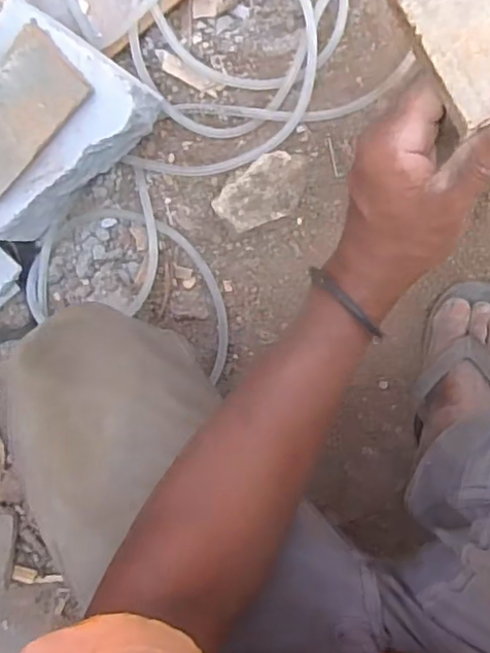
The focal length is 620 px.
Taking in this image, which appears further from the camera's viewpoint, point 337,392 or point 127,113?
point 127,113

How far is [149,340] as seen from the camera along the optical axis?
0.475m

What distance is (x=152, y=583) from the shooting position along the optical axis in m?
0.324

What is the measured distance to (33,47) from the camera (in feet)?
1.731

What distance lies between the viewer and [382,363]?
0.636 meters

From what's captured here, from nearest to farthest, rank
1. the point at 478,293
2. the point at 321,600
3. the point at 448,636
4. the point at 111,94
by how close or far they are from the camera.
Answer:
the point at 448,636 → the point at 321,600 → the point at 111,94 → the point at 478,293

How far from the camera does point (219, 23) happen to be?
62.1 cm

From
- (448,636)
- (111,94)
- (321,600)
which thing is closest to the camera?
(448,636)

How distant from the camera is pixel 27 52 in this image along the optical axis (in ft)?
1.733

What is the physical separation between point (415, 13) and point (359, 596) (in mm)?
319

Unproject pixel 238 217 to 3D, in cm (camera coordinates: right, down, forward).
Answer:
(-0.7, -10.6, 60.7)

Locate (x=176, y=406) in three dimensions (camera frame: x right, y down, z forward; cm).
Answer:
(-5.1, 6.0, 45.9)

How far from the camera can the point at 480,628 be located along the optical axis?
0.981 feet

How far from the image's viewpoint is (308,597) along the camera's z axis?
38.9cm

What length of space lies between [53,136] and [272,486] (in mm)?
383

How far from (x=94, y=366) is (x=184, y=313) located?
0.210 m

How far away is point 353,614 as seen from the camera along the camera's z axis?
1.235 ft

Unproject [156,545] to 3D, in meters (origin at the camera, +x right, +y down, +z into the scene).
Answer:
(-0.048, 0.120, 0.333)

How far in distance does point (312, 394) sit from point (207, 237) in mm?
321

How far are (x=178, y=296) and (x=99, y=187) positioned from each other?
0.458 ft

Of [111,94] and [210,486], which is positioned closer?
[210,486]

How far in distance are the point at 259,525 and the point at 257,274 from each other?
1.121 feet

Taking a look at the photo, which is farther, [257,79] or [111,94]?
[257,79]
